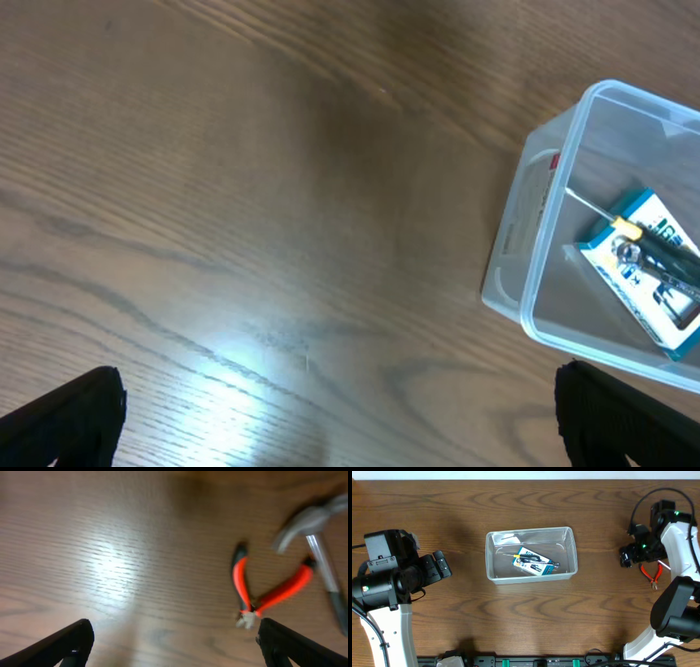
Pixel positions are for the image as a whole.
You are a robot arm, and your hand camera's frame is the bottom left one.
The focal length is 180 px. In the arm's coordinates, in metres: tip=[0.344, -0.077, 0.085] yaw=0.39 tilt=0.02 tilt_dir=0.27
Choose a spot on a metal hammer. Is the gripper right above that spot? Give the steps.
Metal hammer: at (317, 541)
Where the gripper would land: (170, 560)
Gap right in the picture ~ 0.144 m
Gap up in the picture ~ 0.025 m
Picture right, in the arm's axes = (cos(yaw), sin(yaw)) = (cos(0.39), sin(0.39)) = (0.925, 0.380)
Picture up, in the arm's axes = (-sin(yaw), cos(yaw)) = (-0.380, 0.925)
Move = gap right * picture right + gap up * picture up = 0.144 * (0.925, 0.380) + 0.025 * (-0.380, 0.925) = (0.124, 0.078) m
Goal = tip + move = (0.344, -0.077) + (0.124, 0.078) = (0.468, 0.001) m
Distance to move = sqrt(0.124**2 + 0.078**2) = 0.146 m
Lined up (within 0.02 m)? 0.146 >= 0.02, so no
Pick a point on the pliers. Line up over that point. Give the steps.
Pliers: at (240, 580)
Where the gripper would land: (170, 560)
Gap right in the picture ~ 0.074 m
Gap up in the picture ~ -0.017 m
Picture right, in the arm's axes = (cos(yaw), sin(yaw)) = (cos(0.39), sin(0.39)) = (0.925, 0.380)
Picture up, in the arm's axes = (-sin(yaw), cos(yaw)) = (-0.380, 0.925)
Move = gap right * picture right + gap up * picture up = 0.074 * (0.925, 0.380) + (-0.017) * (-0.380, 0.925) = (0.075, 0.012) m
Goal = tip + move = (0.344, -0.077) + (0.075, 0.012) = (0.419, -0.065) m
Distance to move = sqrt(0.075**2 + 0.012**2) = 0.076 m
Lined up before the move (within 0.02 m)? 0.076 >= 0.02, so no
